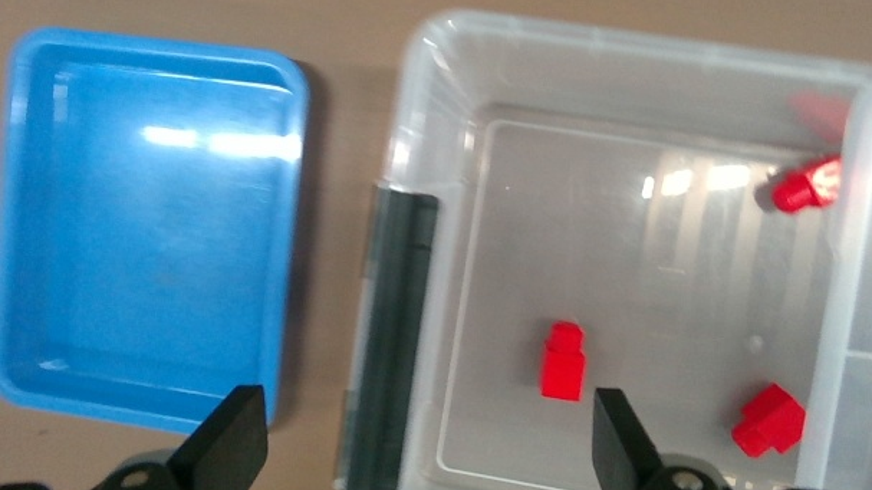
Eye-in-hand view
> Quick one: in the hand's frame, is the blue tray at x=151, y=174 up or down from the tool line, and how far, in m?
Up: 0.065 m
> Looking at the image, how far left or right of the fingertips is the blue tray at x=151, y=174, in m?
Left: 0.270 m
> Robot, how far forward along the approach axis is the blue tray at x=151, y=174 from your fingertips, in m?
Around 0.337 m
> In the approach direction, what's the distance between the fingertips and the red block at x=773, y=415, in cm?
Around 25.8 cm
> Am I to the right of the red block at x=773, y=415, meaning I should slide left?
Nope
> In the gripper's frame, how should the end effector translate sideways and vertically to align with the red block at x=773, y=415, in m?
Right: 0.251 m / down: 0.121 m
